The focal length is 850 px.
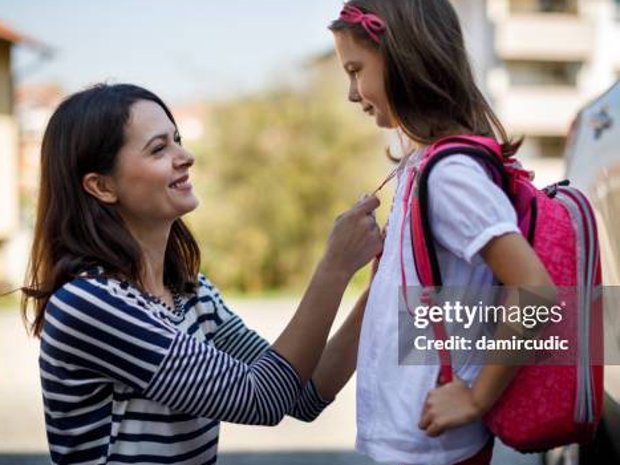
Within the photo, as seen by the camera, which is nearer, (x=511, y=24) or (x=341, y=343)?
(x=341, y=343)

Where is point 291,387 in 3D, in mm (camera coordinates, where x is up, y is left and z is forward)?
(-361, 43, 1982)

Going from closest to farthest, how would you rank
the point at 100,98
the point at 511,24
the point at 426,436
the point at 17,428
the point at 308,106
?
the point at 426,436
the point at 100,98
the point at 17,428
the point at 308,106
the point at 511,24

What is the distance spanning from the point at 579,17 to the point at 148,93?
41865 mm

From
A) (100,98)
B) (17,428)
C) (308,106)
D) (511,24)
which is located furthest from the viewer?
(511,24)

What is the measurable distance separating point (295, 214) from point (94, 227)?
833 inches

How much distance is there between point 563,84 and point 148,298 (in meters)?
43.1

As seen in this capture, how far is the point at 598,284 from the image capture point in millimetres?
1710

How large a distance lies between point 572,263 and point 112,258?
1039mm

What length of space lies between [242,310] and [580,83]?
34.4 m

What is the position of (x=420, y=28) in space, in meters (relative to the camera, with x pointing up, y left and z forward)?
(0.43, -0.23, 1.77)

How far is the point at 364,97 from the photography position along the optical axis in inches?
72.4

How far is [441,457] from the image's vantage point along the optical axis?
5.53 ft

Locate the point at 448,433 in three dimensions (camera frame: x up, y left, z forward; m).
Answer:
(-0.40, -0.28, 1.70)

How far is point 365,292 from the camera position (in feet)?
6.65

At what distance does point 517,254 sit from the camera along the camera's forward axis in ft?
5.03

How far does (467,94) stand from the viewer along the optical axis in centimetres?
180

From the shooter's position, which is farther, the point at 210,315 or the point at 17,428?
the point at 17,428

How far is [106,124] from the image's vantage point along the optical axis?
6.75 feet

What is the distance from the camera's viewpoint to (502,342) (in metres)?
1.62

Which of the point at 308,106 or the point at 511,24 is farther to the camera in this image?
the point at 511,24

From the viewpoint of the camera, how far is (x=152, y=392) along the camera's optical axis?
1847 millimetres

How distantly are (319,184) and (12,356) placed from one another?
16405 mm
